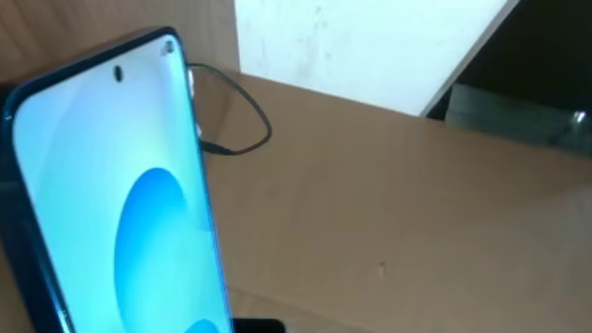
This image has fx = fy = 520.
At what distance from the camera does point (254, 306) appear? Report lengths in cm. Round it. 91 cm
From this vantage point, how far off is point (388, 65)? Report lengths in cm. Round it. 87 cm
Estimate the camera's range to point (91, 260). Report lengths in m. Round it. 0.09 m
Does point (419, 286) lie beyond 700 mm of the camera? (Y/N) Y
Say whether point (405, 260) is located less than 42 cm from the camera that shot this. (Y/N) N
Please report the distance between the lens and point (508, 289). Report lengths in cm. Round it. 92 cm
